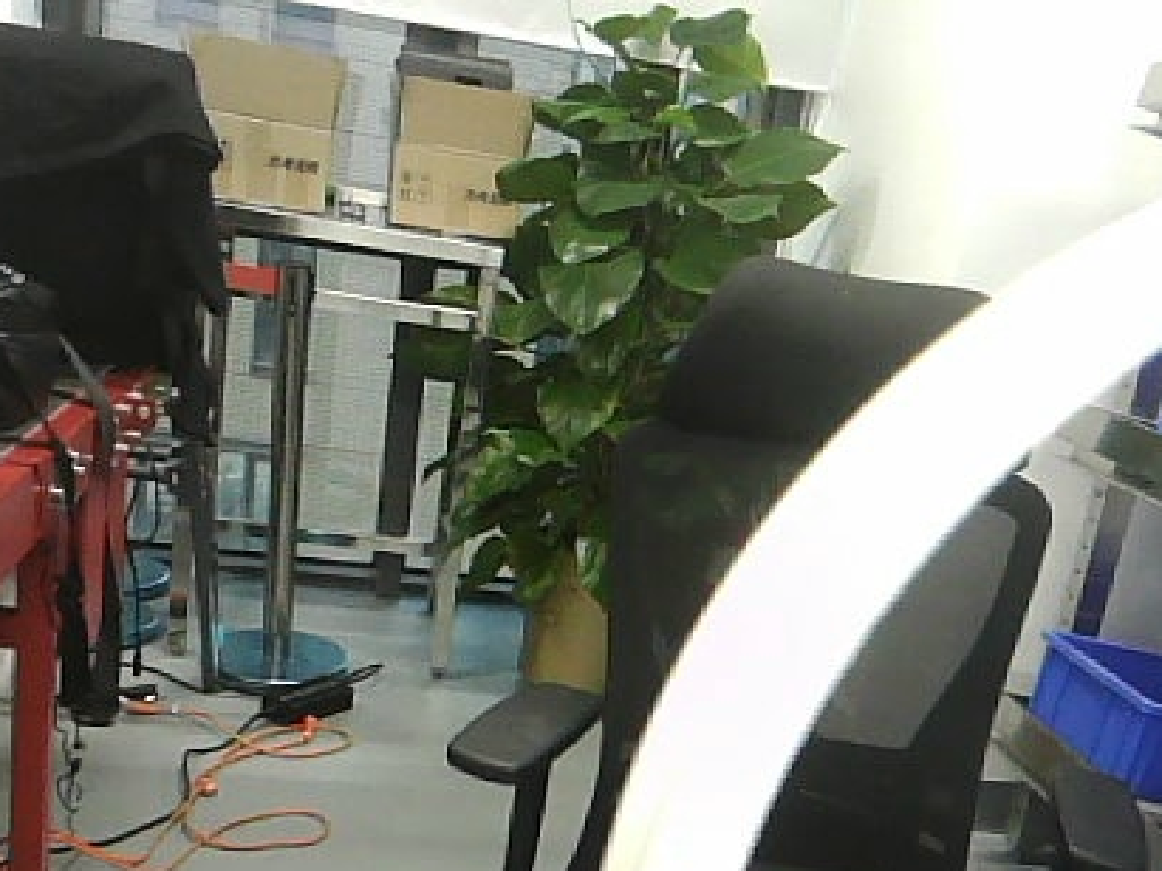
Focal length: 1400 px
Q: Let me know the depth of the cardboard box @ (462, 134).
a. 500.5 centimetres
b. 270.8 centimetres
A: b. 270.8 centimetres
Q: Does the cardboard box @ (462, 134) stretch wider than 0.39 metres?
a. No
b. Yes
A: a. No
